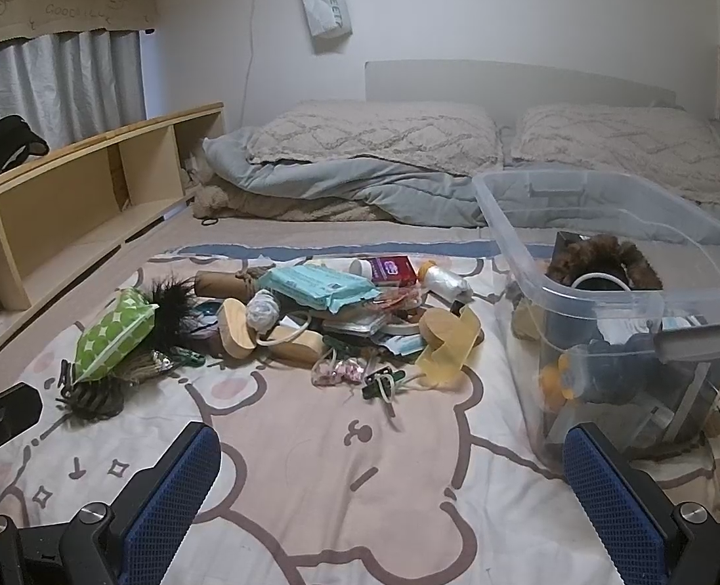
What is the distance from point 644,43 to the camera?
3.242 feet

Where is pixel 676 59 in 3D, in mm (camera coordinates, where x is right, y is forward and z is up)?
(1145, 974, 899)

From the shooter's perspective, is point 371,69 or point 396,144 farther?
point 371,69

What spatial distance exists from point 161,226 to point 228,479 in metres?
0.920

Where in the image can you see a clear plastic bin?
(627,278)

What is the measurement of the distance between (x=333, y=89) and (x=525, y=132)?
70.3 centimetres

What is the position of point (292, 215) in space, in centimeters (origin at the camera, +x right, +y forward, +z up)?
(-18.0, 105.4, 20.3)

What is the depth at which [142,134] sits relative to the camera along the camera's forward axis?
114.2cm

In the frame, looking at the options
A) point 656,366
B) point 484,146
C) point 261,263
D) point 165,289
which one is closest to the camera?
point 656,366

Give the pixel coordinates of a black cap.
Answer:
(6, 142)

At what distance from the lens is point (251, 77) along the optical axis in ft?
4.383

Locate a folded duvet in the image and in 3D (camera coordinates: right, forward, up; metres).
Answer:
(390, 173), at (0.073, 0.965, 0.293)

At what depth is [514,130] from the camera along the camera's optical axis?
3.430ft

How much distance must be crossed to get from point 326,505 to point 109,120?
4.729 ft

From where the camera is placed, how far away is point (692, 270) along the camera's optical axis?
0.351 metres

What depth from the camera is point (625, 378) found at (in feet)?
0.882

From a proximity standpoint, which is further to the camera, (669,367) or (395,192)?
(395,192)

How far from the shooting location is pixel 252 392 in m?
0.470

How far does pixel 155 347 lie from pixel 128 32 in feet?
4.570

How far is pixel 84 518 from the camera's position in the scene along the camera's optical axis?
0.198 feet
